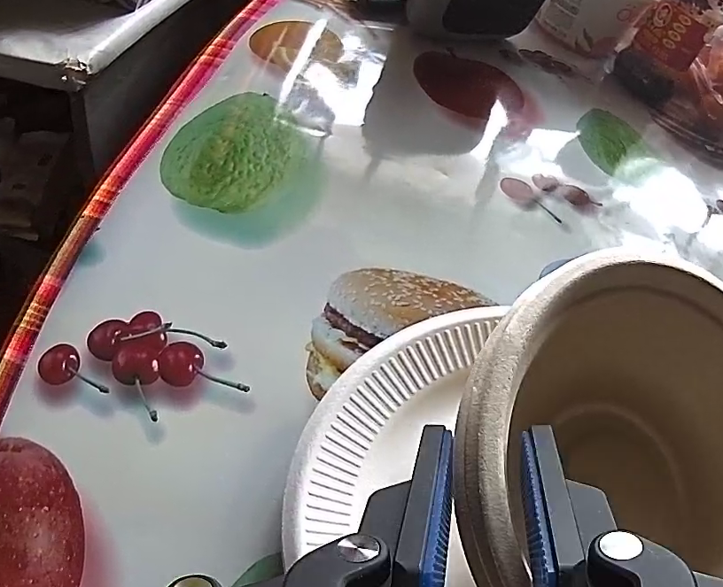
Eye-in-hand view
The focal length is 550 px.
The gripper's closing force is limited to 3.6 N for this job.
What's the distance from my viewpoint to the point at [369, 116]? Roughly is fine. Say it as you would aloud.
three hundred nine millimetres
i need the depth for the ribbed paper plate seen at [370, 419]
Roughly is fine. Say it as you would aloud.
one hundred ninety-one millimetres
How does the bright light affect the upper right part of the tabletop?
It makes glaring, washed-out reflections on the shiny surface.
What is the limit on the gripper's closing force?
3.6 N
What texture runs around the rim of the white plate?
The rim has a ring of fine ridges radiating outward.
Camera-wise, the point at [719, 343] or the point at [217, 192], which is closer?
the point at [719, 343]
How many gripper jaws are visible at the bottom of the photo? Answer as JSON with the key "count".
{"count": 2}
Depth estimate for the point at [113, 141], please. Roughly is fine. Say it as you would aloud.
four hundred twenty-two millimetres
